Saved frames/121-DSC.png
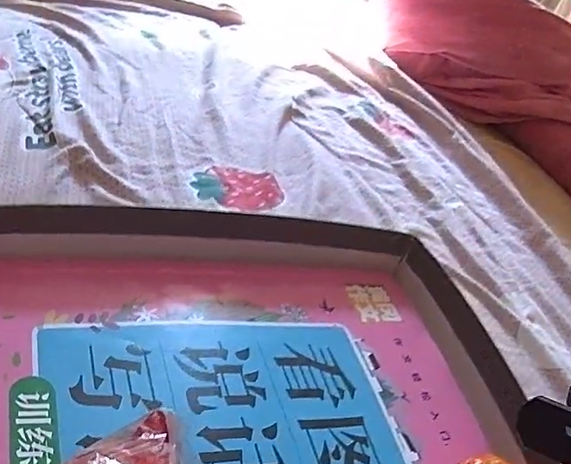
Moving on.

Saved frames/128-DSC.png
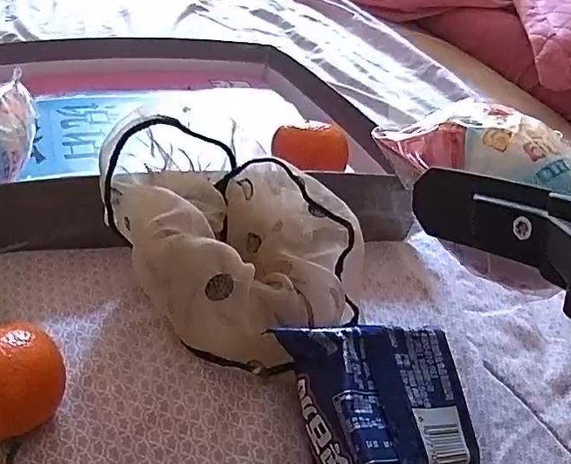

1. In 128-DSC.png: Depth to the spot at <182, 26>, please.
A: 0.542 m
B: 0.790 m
A
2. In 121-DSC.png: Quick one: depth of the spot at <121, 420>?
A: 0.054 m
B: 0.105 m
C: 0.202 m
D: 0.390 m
C
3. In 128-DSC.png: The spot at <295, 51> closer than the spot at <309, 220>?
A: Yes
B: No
B
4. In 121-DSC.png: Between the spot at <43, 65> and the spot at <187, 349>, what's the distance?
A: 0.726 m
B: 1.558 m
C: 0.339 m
C
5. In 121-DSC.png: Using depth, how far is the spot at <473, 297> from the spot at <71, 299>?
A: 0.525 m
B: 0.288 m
B
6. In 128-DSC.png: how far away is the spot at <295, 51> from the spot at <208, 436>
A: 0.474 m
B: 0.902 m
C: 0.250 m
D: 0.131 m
A
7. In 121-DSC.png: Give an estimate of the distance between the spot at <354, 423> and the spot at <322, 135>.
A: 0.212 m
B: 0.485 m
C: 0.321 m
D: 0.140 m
C
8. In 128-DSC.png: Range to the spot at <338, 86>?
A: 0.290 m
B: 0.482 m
B
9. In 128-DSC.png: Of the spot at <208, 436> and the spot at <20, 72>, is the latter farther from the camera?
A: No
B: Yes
B
